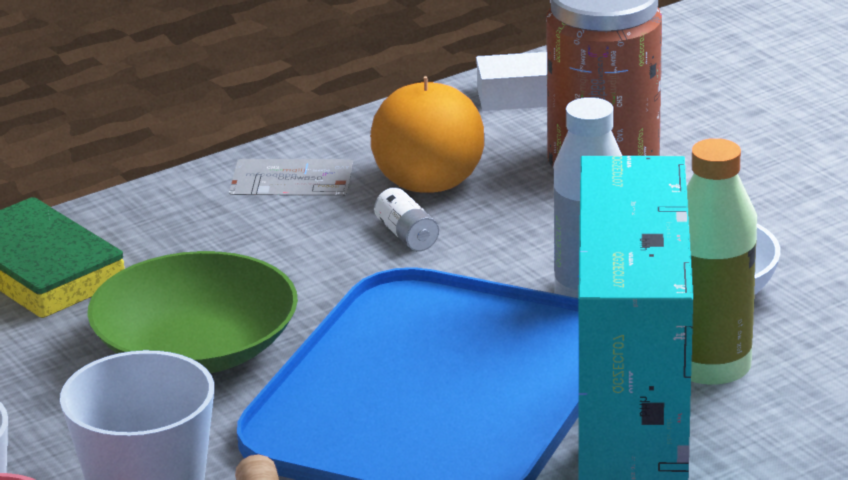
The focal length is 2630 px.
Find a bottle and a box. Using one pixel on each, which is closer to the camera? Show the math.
Bottle: pixel (721, 263), depth ~ 162.3 cm
Box: pixel (634, 319), depth ~ 138.2 cm
Compare the depths: 138.2 < 162.3
Answer: box
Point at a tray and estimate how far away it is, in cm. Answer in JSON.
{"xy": [423, 384], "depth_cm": 167.2}
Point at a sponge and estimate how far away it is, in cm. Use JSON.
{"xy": [51, 258], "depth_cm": 178.2}
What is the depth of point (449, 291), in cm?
177.1
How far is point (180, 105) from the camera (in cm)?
384.2
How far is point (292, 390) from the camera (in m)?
1.671
